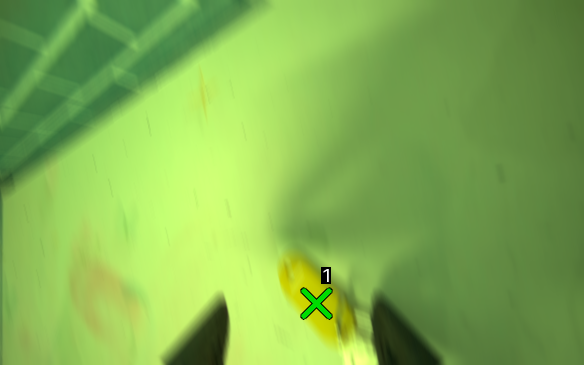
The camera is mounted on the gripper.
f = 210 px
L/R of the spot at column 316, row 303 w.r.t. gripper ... right
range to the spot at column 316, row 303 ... 0.110 metres
